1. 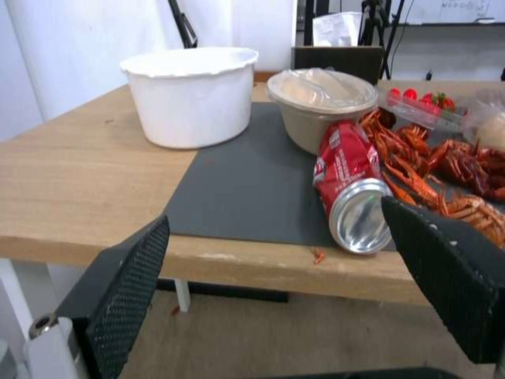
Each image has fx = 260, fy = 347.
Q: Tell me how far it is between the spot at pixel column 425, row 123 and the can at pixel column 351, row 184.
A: 23.2 cm
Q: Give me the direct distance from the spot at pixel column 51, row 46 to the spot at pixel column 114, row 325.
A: It's about 104.7 cm.
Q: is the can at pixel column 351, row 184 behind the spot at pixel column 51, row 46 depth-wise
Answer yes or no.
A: No
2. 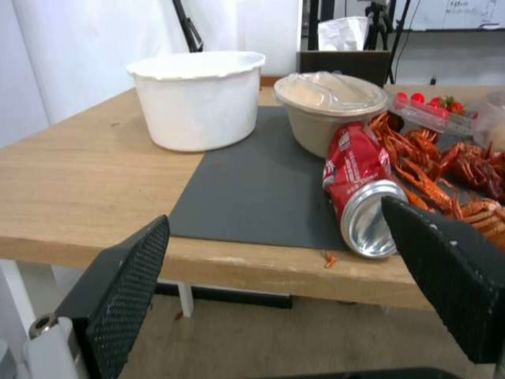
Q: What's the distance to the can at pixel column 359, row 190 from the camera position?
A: The can at pixel column 359, row 190 sits about 19.9 cm away.
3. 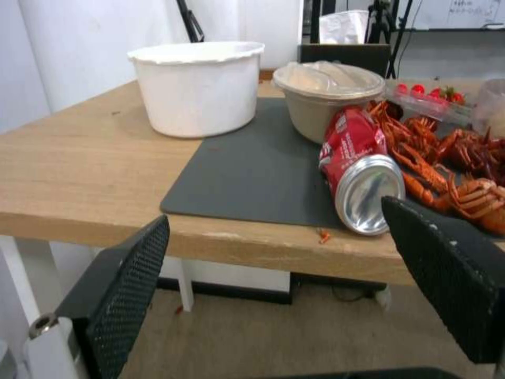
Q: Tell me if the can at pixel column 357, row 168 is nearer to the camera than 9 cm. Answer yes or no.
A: No
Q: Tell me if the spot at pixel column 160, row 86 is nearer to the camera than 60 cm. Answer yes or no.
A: Yes
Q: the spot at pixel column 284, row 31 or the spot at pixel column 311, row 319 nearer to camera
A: The spot at pixel column 284, row 31, by the look of it.
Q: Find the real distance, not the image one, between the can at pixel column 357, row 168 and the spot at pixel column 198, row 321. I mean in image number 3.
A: About 98.8 cm.
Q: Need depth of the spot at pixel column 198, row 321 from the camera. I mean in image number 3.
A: 104.9 cm.
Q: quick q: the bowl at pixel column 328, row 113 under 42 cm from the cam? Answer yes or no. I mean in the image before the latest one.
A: Yes
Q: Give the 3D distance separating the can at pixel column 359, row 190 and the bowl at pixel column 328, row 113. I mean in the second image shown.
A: My estimate is 12.0 cm.
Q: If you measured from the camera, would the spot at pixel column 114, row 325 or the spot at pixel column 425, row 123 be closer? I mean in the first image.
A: The spot at pixel column 114, row 325 sits closer.
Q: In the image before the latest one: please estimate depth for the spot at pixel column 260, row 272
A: About 22.1 cm from the camera.
